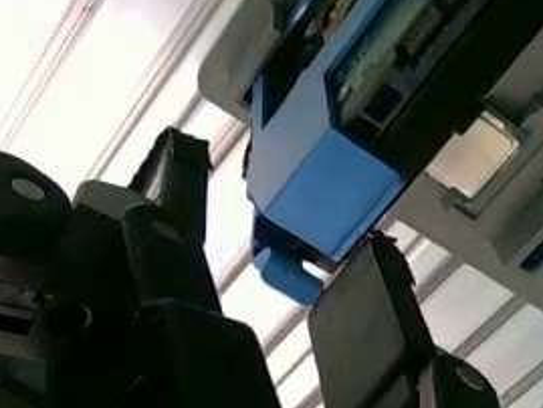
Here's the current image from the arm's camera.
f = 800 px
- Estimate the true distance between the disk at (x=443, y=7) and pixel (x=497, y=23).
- approx. 0.5 inches
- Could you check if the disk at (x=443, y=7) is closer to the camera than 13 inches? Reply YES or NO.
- YES
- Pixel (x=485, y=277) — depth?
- approx. 15.1 inches
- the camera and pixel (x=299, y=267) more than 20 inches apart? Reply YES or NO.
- NO
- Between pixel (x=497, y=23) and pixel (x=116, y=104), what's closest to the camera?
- pixel (x=497, y=23)
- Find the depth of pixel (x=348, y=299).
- approx. 5.8 inches
